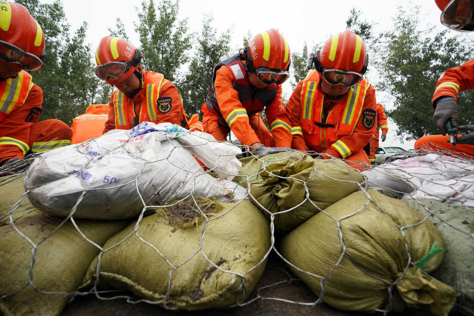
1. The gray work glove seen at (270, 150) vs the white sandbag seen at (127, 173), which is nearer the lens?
the white sandbag
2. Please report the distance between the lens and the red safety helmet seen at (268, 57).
1.41 m
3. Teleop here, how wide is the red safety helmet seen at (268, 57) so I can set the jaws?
0.22 m
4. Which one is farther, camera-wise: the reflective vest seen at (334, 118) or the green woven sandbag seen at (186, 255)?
the reflective vest
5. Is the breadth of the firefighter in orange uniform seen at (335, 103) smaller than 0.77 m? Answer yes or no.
yes
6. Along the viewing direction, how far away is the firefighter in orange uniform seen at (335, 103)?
1.50 m
